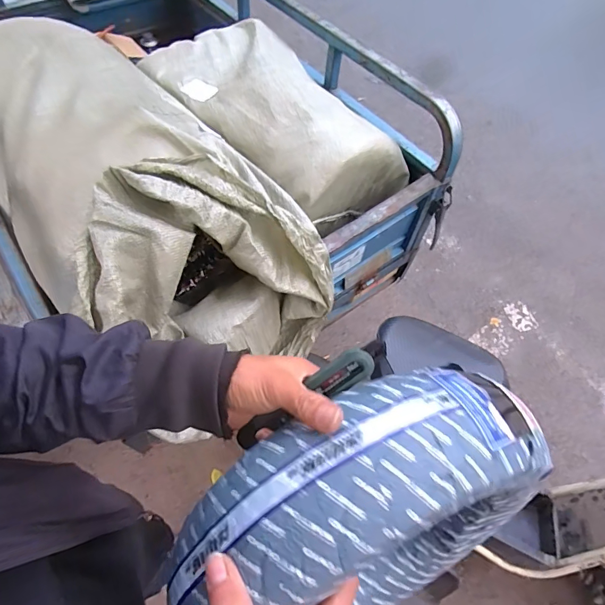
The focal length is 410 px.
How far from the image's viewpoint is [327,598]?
288mm

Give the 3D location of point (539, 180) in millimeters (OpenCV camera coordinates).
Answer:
(1291, -664, 2207)

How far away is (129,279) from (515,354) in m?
1.498

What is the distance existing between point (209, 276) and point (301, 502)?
79.1 centimetres

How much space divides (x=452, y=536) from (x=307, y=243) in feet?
1.515

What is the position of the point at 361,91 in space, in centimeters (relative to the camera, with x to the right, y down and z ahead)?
(35.0, -125.9, 241.7)

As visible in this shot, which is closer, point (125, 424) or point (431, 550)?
point (125, 424)

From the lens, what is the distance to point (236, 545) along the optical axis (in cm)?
28.4

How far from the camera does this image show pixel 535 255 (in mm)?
1845

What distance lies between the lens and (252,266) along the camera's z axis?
2.308 ft

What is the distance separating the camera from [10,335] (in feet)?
1.046

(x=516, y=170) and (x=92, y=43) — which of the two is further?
(x=516, y=170)

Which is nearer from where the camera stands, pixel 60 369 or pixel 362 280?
pixel 60 369

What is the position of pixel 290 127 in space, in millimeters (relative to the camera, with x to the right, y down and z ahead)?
(-28, -392, 911)

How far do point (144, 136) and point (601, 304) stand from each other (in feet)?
6.074

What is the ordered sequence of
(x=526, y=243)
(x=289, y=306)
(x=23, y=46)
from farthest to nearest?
(x=526, y=243) > (x=23, y=46) > (x=289, y=306)

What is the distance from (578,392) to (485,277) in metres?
0.571

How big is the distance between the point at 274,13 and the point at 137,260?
220.4 cm

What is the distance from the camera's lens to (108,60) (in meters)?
0.962

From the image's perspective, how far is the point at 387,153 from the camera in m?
0.921

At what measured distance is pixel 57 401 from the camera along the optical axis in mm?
313

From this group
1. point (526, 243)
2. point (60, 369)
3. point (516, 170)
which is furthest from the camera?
point (516, 170)

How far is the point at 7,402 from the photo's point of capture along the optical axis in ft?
1.003
